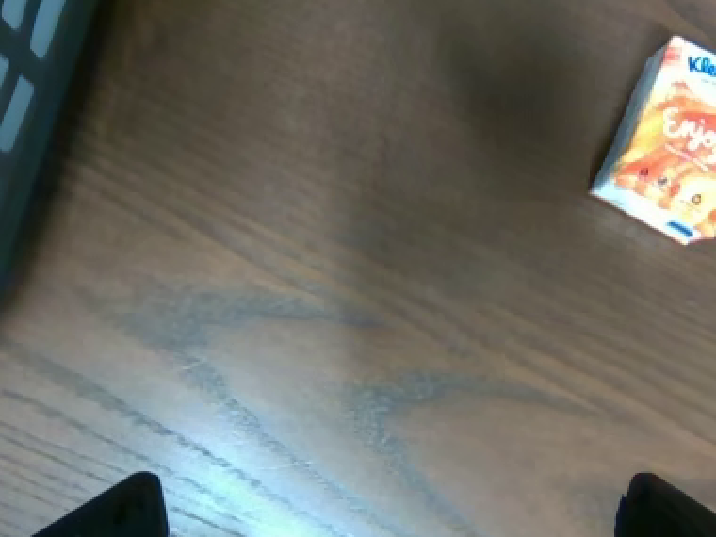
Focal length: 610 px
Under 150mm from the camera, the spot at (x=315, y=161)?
no
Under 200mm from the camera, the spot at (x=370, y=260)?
no
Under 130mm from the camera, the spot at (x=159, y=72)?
no
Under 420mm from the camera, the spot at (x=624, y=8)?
yes
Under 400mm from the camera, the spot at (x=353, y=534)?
yes
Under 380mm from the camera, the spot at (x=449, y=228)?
yes
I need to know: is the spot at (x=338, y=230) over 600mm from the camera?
no
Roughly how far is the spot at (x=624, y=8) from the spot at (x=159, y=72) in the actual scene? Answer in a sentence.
The spot at (x=624, y=8) and the spot at (x=159, y=72) are 216mm apart.
